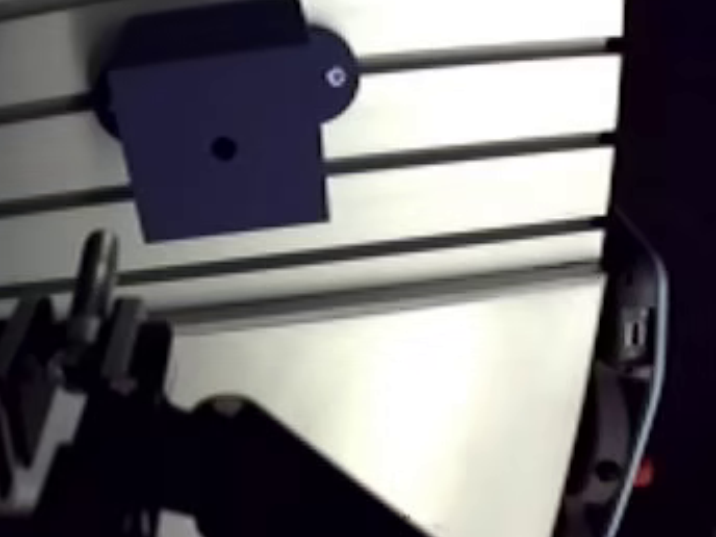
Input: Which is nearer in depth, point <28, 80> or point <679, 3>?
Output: Point <28, 80>
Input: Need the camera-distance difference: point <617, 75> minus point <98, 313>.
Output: 199 millimeters
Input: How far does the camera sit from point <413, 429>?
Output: 479 millimeters
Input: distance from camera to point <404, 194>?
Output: 397 millimeters
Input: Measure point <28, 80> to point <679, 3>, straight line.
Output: 1349 millimeters
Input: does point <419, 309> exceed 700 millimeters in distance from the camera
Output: No
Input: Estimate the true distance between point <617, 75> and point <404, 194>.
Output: 124 millimeters
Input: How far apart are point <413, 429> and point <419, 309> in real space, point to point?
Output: 93 millimeters
